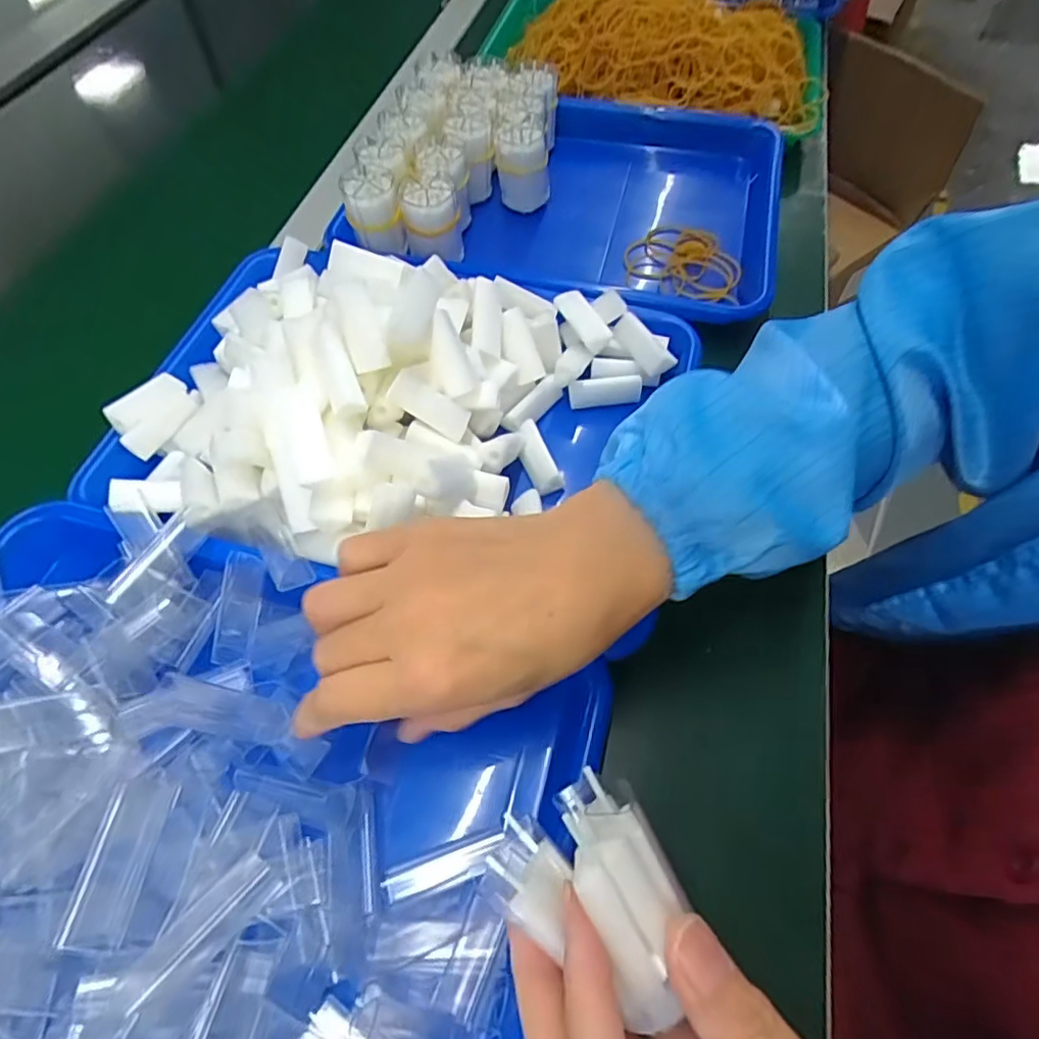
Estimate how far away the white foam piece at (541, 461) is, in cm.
36.9
